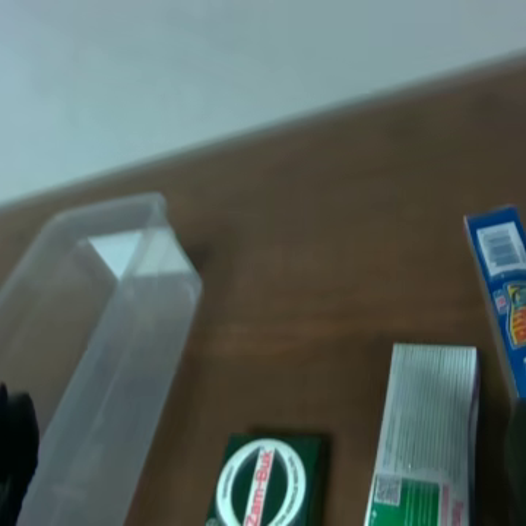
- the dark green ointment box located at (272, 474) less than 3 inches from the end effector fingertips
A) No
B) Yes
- A)
